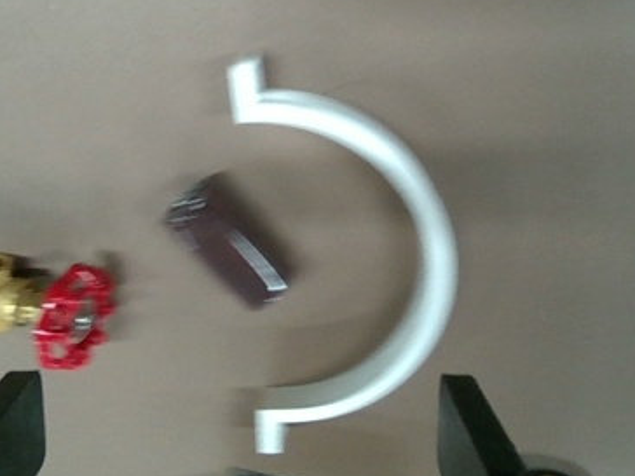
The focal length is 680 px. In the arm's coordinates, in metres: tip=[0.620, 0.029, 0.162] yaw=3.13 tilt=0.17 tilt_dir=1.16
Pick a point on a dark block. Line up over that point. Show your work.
Dark block: at (225, 241)
Going straight down, the gripper lands at: (284, 200)
Error right in the image ~ -0.025 m
Error up in the image ~ -0.011 m
Image right, in the arm's axes = (cos(yaw), sin(yaw)) = (cos(3.13), sin(3.13)) = (-1.000, 0.012)
Image up, in the arm's axes = (-sin(yaw), cos(yaw)) = (-0.012, -1.000)
Move = error right * image right + error up * image up = -0.025 * (-1.000, 0.012) + (-0.011) * (-0.012, -1.000) = (0.025, 0.011) m
Goal = tip + move = (0.620, 0.029) + (0.025, 0.011) = (0.645, 0.040) m
Distance to move = sqrt(0.025**2 + 0.011**2) = 0.027 m
Lined up before the move (within 0.02 m)? 0.027 >= 0.02, so no
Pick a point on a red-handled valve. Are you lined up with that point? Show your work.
Red-handled valve: at (51, 307)
Going straight down, the gripper lands at: (284, 200)
Error right in the image ~ -0.103 m
Error up in the image ~ -0.037 m
Image right, in the arm's axes = (cos(yaw), sin(yaw)) = (cos(3.13), sin(3.13)) = (-1.000, 0.012)
Image up, in the arm's axes = (-sin(yaw), cos(yaw)) = (-0.012, -1.000)
Move = error right * image right + error up * image up = -0.103 * (-1.000, 0.012) + (-0.037) * (-0.012, -1.000) = (0.103, 0.036) m
Goal = tip + move = (0.620, 0.029) + (0.103, 0.036) = (0.723, 0.065) m
Distance to move = sqrt(0.103**2 + 0.036**2) = 0.109 m
Lined up (within 0.02 m)? 0.109 >= 0.02, so no
